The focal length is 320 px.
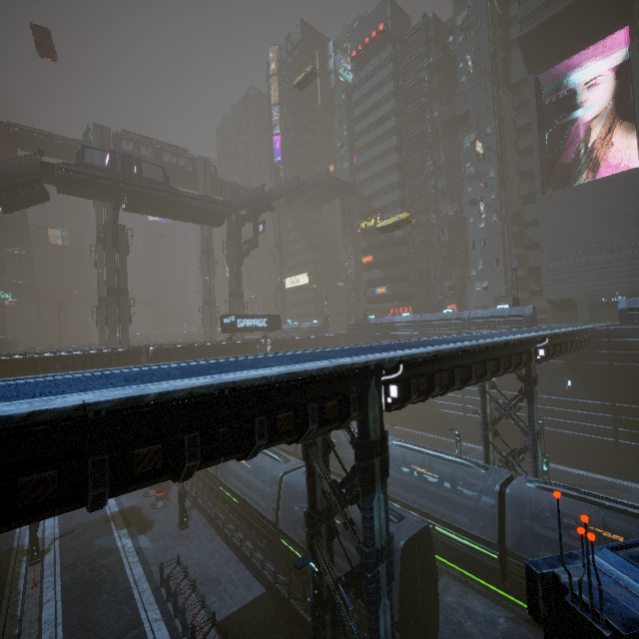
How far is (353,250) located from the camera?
61344mm

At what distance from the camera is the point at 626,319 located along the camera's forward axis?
24703 millimetres

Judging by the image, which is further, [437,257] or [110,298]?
[437,257]

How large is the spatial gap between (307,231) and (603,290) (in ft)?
177

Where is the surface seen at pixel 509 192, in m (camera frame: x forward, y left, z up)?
(49.59, -29.52, 19.76)

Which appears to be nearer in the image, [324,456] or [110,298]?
[324,456]

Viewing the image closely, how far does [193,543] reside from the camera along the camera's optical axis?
64.9ft

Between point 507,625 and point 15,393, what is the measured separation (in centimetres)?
2090

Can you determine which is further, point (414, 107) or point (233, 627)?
point (414, 107)

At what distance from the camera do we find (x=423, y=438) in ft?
118

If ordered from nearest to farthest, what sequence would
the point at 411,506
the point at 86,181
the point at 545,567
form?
the point at 545,567, the point at 411,506, the point at 86,181

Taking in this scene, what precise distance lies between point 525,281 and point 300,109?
64.6 metres

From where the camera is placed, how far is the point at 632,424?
24250 mm

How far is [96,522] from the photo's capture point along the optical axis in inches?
889

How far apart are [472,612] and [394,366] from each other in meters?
14.9

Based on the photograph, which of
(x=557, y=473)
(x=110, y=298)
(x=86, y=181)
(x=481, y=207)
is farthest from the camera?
(x=481, y=207)

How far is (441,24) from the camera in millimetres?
51000

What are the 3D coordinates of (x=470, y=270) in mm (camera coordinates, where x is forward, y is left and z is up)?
(45750, -21660, 7077)

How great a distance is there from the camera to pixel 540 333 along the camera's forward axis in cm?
1523

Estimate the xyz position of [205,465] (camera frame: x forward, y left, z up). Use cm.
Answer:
(600, 215, -275)

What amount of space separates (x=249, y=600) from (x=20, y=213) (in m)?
82.5

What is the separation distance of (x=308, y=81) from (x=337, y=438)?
48038mm

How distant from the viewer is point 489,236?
144ft
